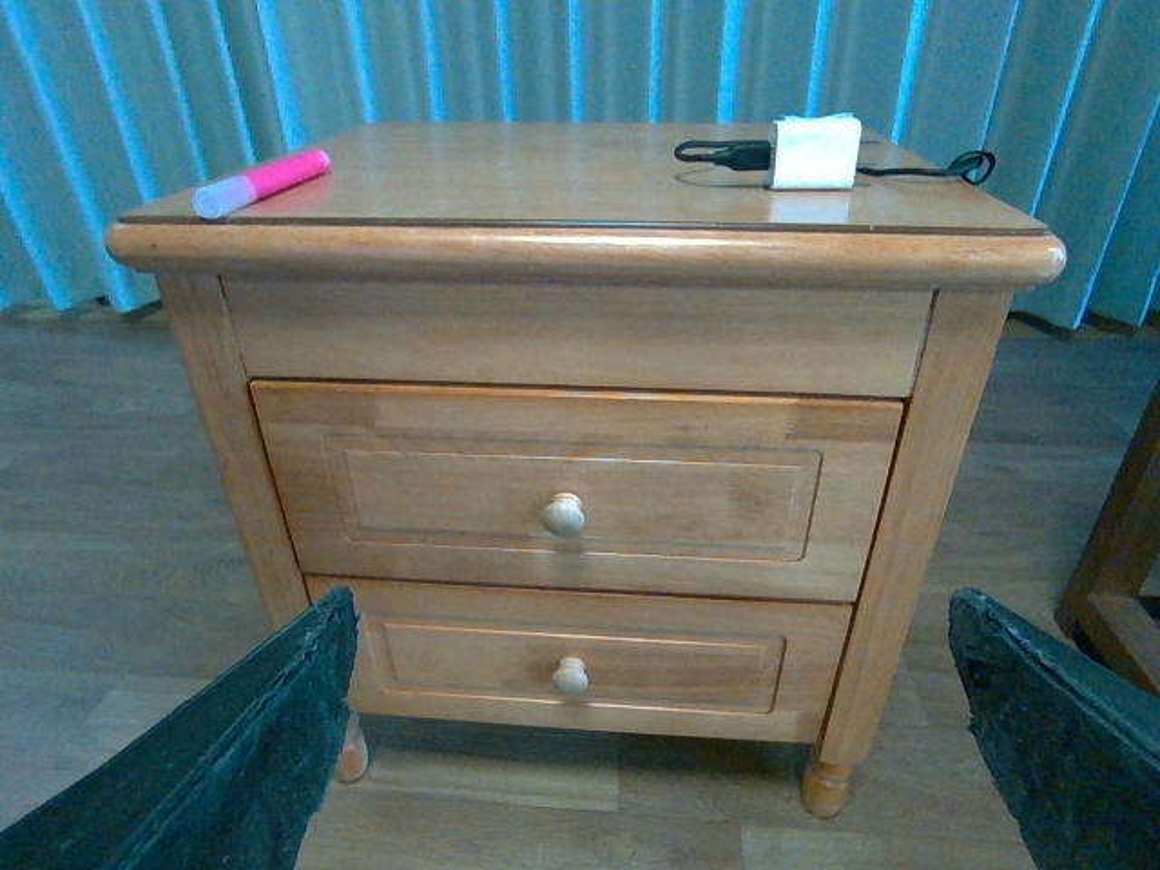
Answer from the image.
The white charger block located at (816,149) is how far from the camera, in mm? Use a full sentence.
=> Measured from the camera, the white charger block located at (816,149) is 405 millimetres away.
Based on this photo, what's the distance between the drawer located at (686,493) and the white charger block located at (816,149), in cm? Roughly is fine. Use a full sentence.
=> Going straight from the drawer located at (686,493) to the white charger block located at (816,149) covers 21 centimetres.
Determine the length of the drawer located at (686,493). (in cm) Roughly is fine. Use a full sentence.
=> At its longest, the drawer located at (686,493) measures roughly 37 centimetres.
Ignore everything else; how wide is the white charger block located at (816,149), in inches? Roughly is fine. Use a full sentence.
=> To grasp the white charger block located at (816,149), the gripper must open about 2 inches.
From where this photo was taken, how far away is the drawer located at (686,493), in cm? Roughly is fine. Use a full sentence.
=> The z-distance from the camera to the drawer located at (686,493) is 43 centimetres.
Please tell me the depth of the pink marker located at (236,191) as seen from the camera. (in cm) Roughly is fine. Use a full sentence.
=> From where the picture was taken, the pink marker located at (236,191) is about 39 centimetres away.
